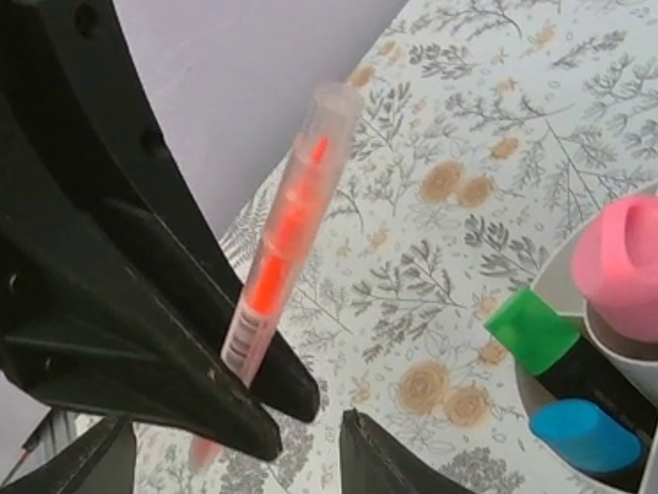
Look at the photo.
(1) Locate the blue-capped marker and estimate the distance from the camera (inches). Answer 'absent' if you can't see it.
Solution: (589, 432), 9.3 inches
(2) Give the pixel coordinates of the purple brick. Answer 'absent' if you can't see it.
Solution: absent
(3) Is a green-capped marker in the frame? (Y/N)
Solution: Y.
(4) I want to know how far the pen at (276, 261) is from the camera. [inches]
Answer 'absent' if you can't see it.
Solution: 5.3 inches.
